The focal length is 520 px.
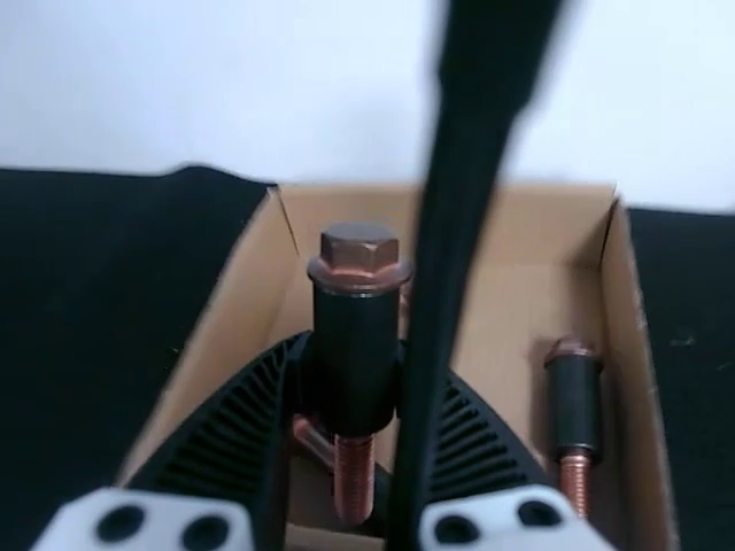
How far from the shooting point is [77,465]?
0.204m

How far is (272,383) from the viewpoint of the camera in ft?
0.348

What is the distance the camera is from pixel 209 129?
0.921 feet

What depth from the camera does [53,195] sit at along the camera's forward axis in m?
0.356

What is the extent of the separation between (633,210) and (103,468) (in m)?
0.250

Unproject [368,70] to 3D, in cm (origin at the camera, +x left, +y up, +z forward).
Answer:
(0.5, 9.1, 22.9)

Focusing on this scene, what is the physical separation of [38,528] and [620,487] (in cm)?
20.4

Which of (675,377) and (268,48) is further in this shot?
(268,48)

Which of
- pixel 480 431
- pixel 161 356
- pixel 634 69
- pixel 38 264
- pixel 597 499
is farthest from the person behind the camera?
pixel 38 264

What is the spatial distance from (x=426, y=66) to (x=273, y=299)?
119mm

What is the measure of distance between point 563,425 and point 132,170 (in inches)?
11.31

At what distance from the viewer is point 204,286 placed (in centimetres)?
26.3

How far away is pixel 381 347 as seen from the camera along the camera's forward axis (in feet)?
0.362

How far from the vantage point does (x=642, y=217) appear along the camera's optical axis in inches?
9.40

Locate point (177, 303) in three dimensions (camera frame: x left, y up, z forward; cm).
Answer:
(10.1, -1.4, 25.8)

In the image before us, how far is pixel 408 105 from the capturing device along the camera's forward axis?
235mm

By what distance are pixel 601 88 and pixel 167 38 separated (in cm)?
19.7

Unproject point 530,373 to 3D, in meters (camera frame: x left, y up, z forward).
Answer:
(-0.055, -0.036, 0.191)

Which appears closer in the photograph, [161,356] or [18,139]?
[161,356]

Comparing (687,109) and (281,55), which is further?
(281,55)

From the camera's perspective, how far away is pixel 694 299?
20.5 cm

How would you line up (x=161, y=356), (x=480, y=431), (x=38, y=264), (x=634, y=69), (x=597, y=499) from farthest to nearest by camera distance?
(x=38, y=264), (x=161, y=356), (x=634, y=69), (x=597, y=499), (x=480, y=431)

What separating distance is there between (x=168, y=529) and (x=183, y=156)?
0.874ft
